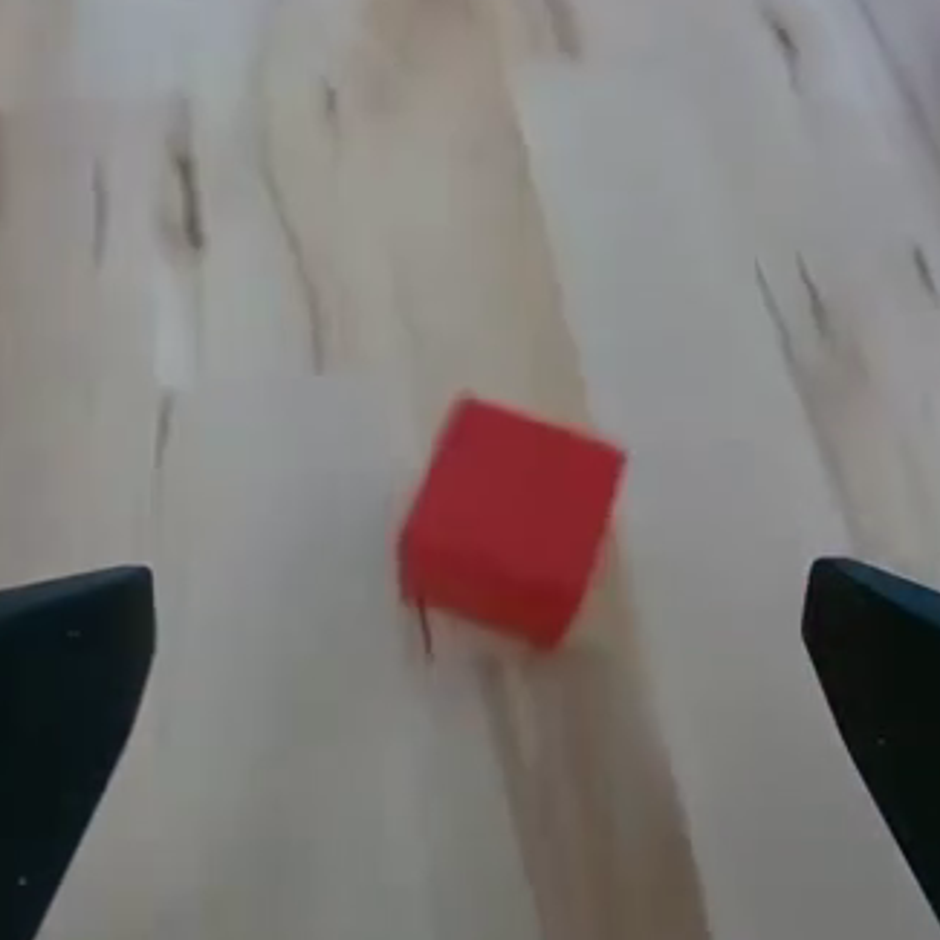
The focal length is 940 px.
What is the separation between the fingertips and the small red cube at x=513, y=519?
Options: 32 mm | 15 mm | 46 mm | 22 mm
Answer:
46 mm
